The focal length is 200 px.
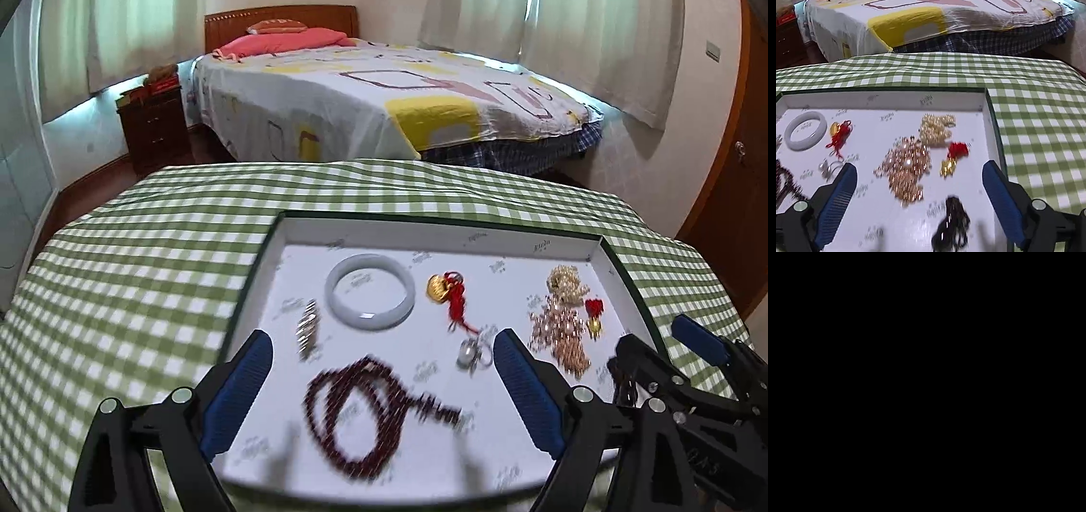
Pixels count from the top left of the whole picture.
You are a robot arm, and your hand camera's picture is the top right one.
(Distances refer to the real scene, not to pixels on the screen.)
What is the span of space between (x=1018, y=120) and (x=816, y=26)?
1452mm

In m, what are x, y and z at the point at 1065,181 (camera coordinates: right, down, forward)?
(0.150, 0.064, 0.175)

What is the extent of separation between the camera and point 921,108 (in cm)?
26.3

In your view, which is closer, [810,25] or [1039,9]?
[1039,9]

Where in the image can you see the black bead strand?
(951,232)

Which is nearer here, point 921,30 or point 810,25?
point 921,30

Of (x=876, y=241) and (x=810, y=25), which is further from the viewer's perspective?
(x=810, y=25)

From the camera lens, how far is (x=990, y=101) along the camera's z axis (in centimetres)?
22.1

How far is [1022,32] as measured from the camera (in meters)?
0.747

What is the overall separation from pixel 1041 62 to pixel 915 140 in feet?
1.255

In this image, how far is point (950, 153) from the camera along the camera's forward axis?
205mm

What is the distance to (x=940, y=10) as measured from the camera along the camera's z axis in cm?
48.0

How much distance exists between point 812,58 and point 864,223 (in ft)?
6.883

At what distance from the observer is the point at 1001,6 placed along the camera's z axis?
708mm

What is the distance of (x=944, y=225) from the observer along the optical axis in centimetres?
14.1

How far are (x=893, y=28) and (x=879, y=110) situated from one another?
273 mm

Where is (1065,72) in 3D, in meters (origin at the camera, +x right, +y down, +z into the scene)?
(0.322, -0.122, 0.377)

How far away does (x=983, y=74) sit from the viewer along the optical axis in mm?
360
